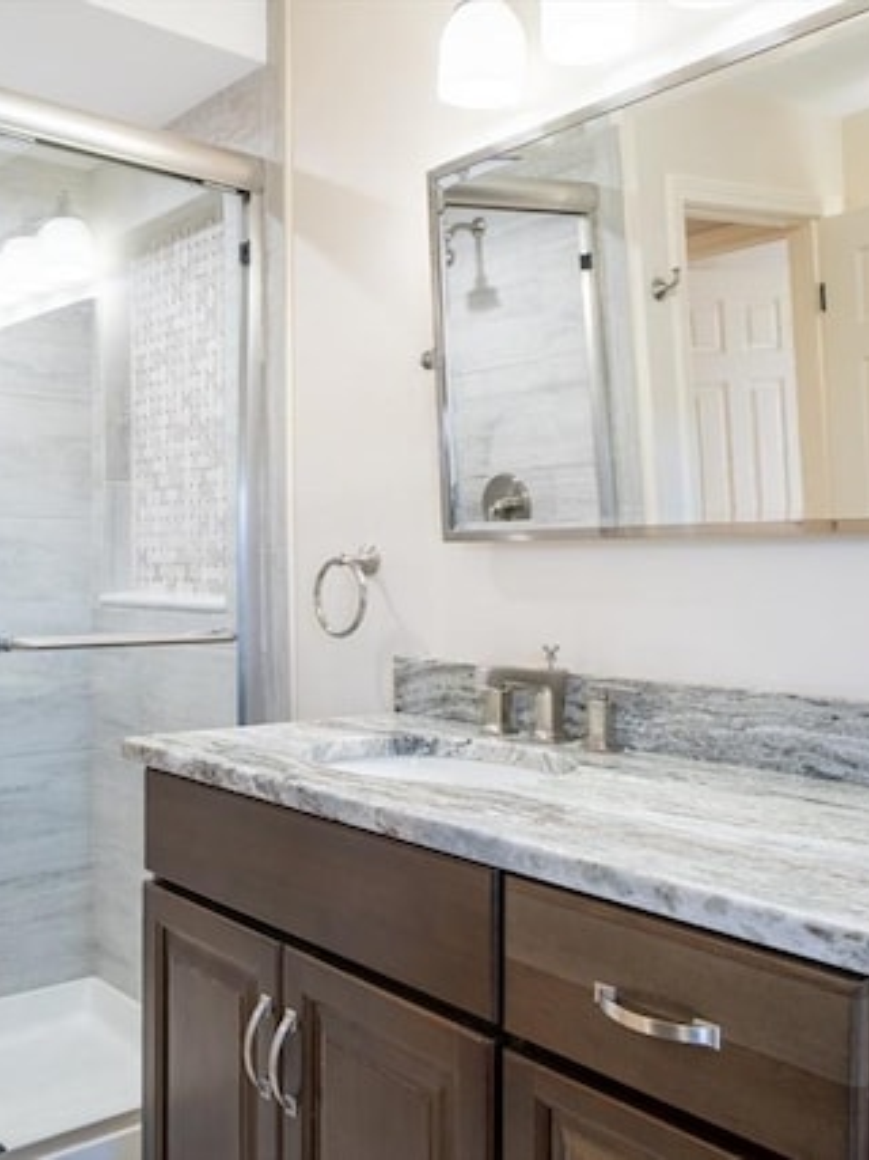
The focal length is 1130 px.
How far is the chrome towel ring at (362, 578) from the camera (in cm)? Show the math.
Endpoints: (367, 547), (340, 640)
Physical size ~ 18.0 cm
Apparent size = sqrt((367 - 340)**2 + (640 - 547)**2) = 97 px
Distance from the camera = focal length * physical size / apparent size = 1130 * 18.0 / 97 = 209.7 cm
